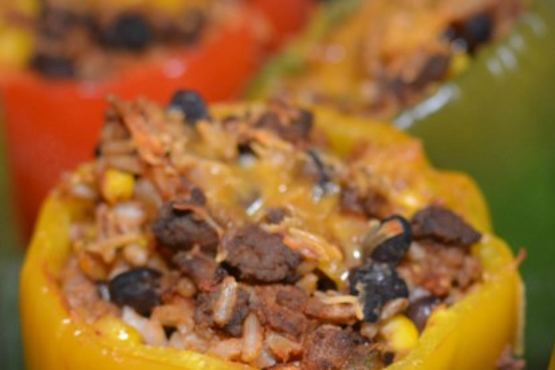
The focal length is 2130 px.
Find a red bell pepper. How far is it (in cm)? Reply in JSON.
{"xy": [81, 106], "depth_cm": 49.2}
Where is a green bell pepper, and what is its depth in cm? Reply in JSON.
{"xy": [508, 122], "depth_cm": 44.7}
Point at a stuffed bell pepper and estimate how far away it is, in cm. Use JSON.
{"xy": [264, 367], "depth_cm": 36.6}
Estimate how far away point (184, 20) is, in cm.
51.6
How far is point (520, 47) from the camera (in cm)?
44.9
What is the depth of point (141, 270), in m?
0.378
